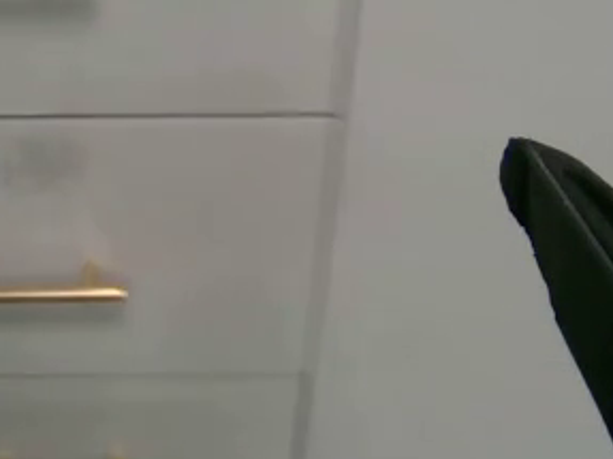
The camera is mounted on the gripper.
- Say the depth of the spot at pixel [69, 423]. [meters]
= 0.551
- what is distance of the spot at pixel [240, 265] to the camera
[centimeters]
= 46.6
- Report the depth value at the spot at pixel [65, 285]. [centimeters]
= 45.3
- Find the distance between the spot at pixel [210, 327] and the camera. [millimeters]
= 499
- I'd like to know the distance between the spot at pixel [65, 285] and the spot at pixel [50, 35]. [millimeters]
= 179
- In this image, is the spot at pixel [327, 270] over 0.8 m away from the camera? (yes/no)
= No
